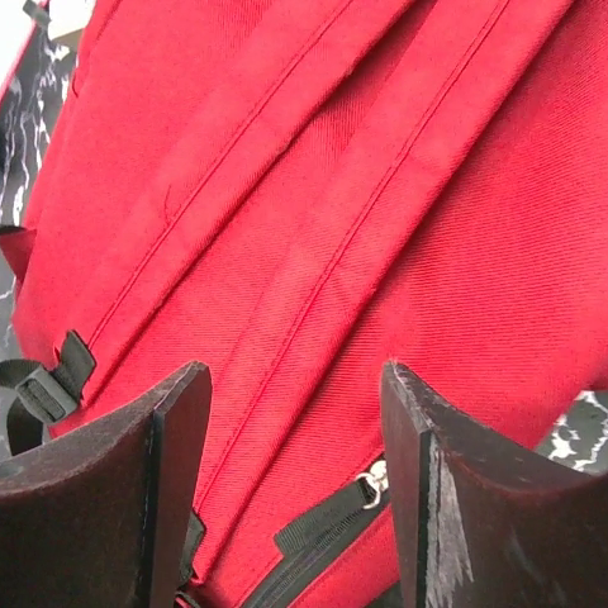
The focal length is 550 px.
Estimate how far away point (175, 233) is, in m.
0.265
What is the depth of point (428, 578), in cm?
8.5
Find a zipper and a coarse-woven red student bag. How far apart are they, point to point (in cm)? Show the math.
Zipper: pixel (314, 538), depth ≈ 22.7 cm
Coarse-woven red student bag: pixel (452, 186), depth ≈ 20.9 cm
Difference in the image plane ≈ 15.1 cm
Depth difference = 22.7 - 20.9 = 1.8 cm
Total distance = √(difference in the image plane² + depth difference²) = √(15.1² + 1.8²) = 15.2 cm
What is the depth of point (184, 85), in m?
0.266
